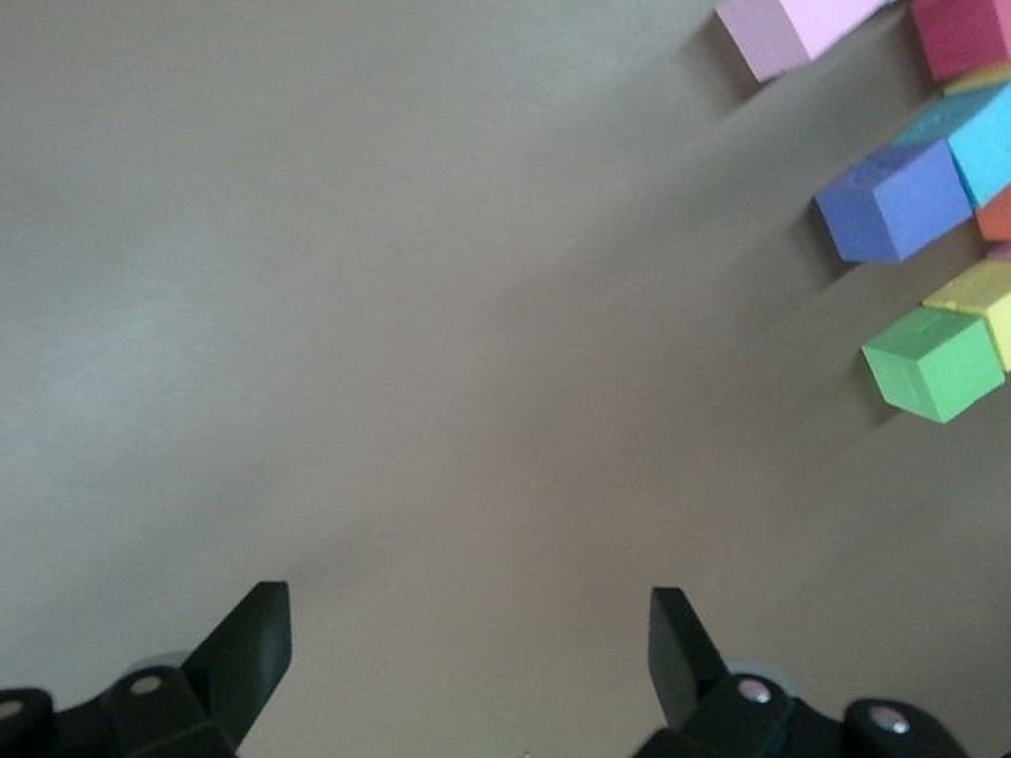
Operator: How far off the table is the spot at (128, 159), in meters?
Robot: approx. 0.000 m
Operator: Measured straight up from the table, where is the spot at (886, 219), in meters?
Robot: approx. 0.057 m
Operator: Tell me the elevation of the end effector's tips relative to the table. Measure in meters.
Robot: approx. 0.295 m
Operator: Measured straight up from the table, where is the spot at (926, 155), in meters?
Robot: approx. 0.057 m
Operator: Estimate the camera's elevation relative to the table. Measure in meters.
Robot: approx. 0.438 m
